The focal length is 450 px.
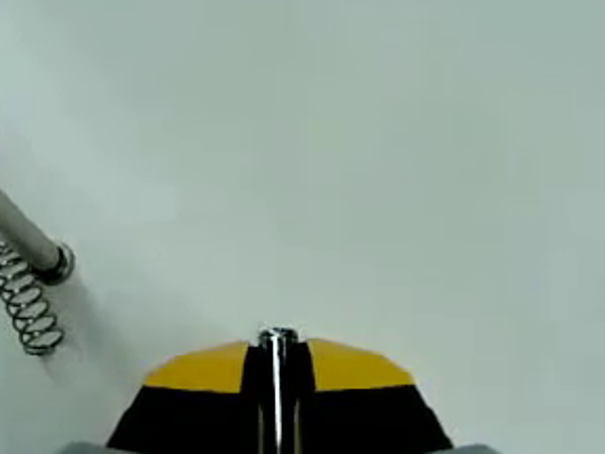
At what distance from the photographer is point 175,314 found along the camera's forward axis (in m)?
0.136

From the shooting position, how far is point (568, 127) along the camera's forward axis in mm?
169

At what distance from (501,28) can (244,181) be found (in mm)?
158

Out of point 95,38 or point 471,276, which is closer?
point 471,276

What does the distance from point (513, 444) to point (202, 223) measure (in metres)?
0.127

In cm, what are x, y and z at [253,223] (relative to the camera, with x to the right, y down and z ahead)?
(-1.7, -0.1, 15.1)

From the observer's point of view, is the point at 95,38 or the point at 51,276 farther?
the point at 95,38

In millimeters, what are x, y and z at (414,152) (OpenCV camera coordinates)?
(43, -28, 164)

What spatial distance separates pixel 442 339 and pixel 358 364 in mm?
46

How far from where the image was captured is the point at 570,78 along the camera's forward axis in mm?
183

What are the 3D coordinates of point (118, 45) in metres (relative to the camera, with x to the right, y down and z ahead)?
(-0.093, -0.088, 0.195)

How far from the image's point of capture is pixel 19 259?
0.140m

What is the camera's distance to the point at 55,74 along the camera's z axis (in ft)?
0.612

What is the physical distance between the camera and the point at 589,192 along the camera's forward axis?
154mm

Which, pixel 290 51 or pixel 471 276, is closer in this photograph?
pixel 471 276

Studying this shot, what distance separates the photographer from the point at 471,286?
140 mm

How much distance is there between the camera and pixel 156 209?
0.153 m

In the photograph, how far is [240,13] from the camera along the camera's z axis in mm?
203

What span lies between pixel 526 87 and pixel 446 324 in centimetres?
12.0

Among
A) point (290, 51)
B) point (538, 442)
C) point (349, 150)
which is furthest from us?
point (290, 51)

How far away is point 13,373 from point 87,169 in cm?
8.5

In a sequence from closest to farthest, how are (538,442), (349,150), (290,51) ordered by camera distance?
(538,442)
(349,150)
(290,51)

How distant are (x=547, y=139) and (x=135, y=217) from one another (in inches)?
6.62
